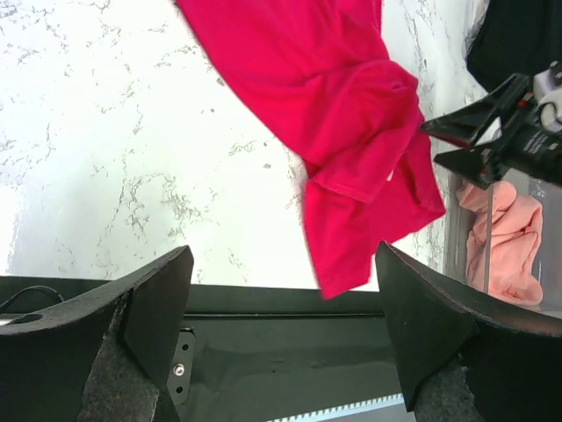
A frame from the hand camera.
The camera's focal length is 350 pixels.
> Which is closest to the camera between pixel (55, 150) and pixel (284, 312)?
It looks like pixel (55, 150) is nearer.
> Which is closest to the camera between pixel (47, 343) and pixel (39, 299)?
It looks like pixel (47, 343) is nearer.
> Which is closest to the camera between pixel (73, 171) and pixel (359, 185)?
It looks like pixel (73, 171) is nearer.
> What distance separates pixel (323, 281) from the camera in metres? Roughly is fine.
About 0.44 meters from the camera.
